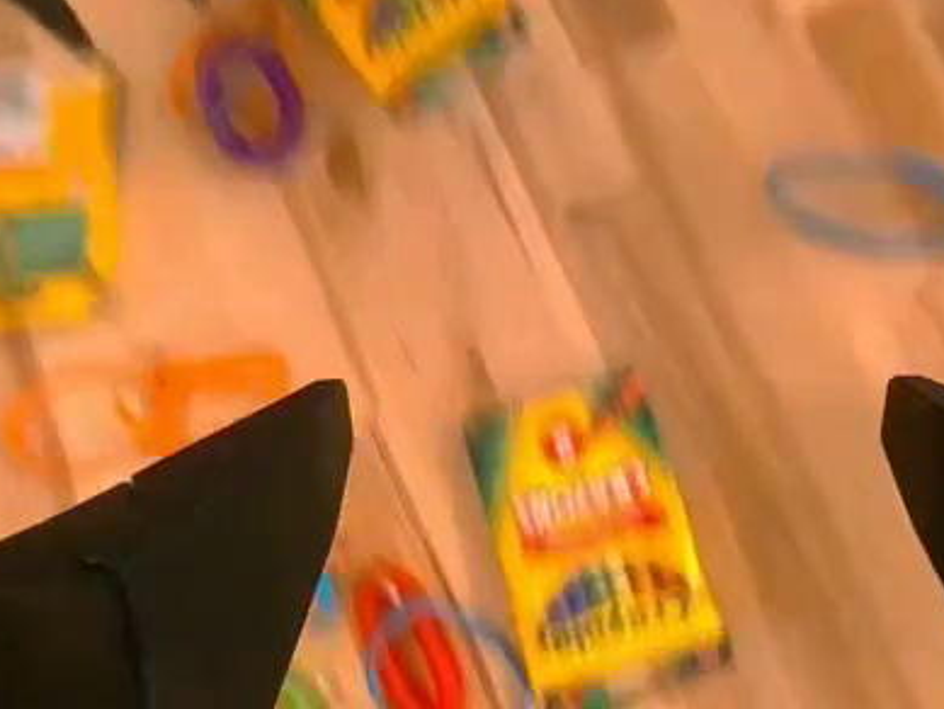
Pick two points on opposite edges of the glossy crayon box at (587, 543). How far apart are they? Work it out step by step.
Real span ≈ 6.9 cm
Endpoints: (502, 570), (685, 513)
Apparent span = √((685 - 502)² + (570 - 513)²) = 192 px
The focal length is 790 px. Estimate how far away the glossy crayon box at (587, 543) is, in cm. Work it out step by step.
Distance from the camera = focal length · real span / apparent span = 790 · 6.9 / 192 = 28.4 cm
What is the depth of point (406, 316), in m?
0.318
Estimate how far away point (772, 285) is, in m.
0.303
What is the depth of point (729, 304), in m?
0.304
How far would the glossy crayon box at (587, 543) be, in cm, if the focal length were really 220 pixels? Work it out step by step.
Distance from the camera = focal length · real span / apparent span = 220 · 6.9 / 192 = 7.9 cm
